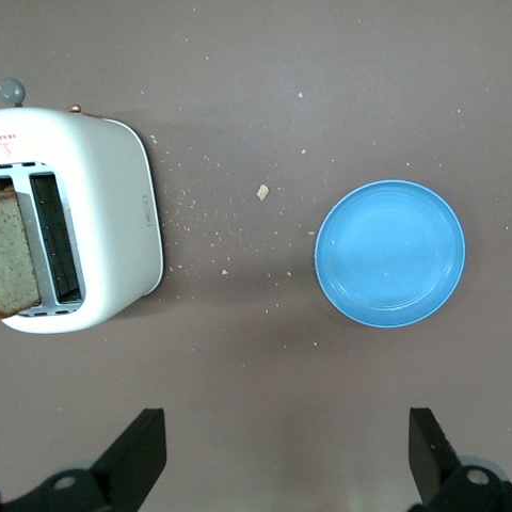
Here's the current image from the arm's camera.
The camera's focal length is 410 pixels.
How much should the claw move across and up or down to aim at the white toaster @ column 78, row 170? Give it in cm. Roughly is fine.
=> Shift 21cm left and 13cm up.
Question for the scene: gripper goes 86cm ahead in its facing direction — is the blue plate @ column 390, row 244 still beyond it? Yes or no?
=> No
right shift needed to reach the blue plate? Yes or no?
=> Yes
how much further forward from the gripper tips to the white toaster
Give it in cm. Roughly is fine.
=> 23cm ahead.
Up or down in the image to point at the blue plate?
=> Shift up, then it points at the blue plate.
